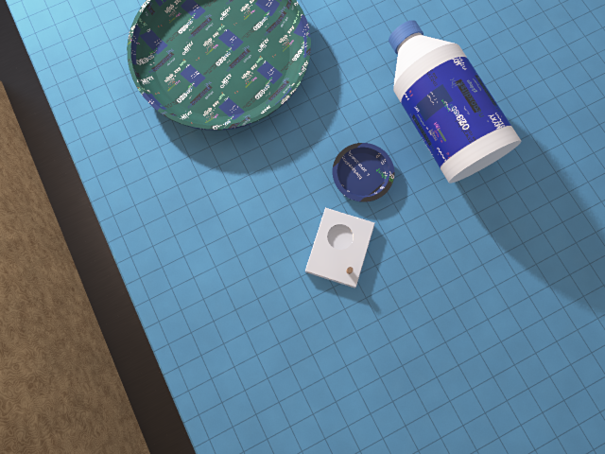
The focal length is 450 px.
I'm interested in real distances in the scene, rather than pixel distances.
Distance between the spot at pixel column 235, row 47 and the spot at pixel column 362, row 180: 18.8 centimetres
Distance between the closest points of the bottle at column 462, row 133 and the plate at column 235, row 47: 7.4 centimetres
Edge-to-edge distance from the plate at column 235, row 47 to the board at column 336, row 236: 10.3 centimetres
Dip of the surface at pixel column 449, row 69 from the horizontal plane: 1 deg
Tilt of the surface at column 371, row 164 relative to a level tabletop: 0 deg
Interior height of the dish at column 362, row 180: 0.7 centimetres
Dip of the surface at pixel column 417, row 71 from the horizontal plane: 40 deg
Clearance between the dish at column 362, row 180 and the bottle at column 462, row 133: 3.4 centimetres
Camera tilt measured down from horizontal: 78 deg
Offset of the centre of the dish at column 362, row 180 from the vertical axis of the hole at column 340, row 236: 6.6 centimetres
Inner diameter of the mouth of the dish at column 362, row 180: 4.9 centimetres
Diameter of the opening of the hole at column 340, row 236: 2.4 centimetres
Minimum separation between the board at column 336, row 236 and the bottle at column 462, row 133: 7.5 centimetres
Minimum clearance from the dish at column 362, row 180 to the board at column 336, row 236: 1.5 centimetres
